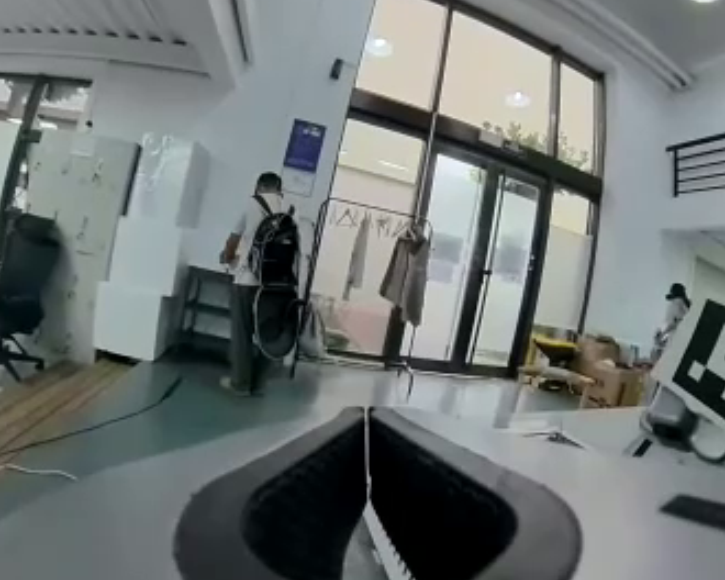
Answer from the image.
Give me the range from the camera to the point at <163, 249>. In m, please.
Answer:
2.07
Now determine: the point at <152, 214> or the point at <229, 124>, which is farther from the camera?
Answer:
point at <229, 124>
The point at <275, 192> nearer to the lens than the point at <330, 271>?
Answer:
Yes.
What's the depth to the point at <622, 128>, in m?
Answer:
3.31
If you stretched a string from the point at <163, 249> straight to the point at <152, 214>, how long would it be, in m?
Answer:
0.30
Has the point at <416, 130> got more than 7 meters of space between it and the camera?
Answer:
No.
